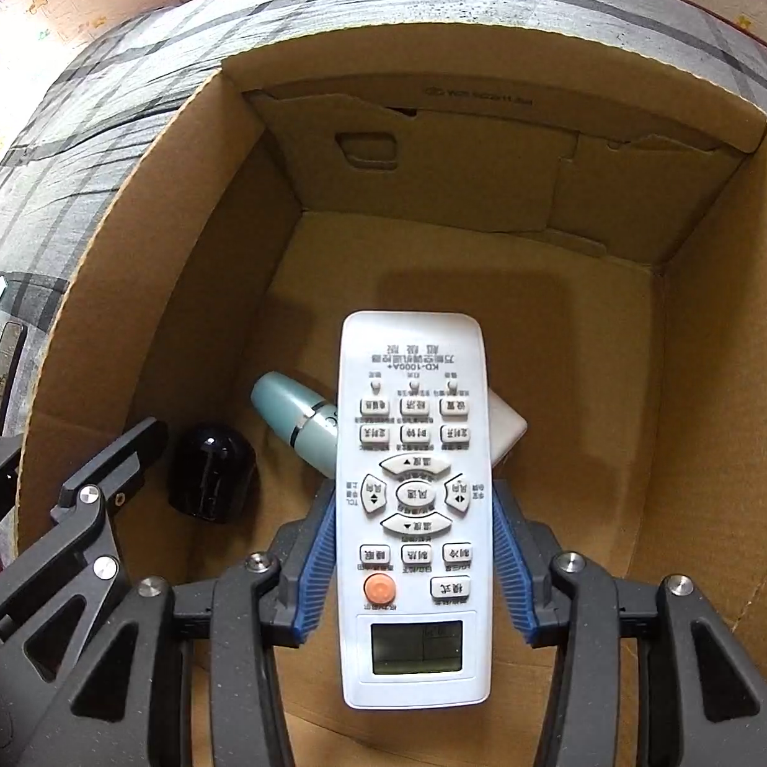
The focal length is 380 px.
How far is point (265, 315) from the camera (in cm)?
19.0
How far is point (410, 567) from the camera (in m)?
0.098
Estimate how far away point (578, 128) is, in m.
0.106
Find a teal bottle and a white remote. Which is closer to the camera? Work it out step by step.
Teal bottle: at (293, 417), depth ≈ 15.0 cm
White remote: at (414, 488), depth ≈ 10.5 cm
Comparison: 10.5 < 15.0
Answer: white remote
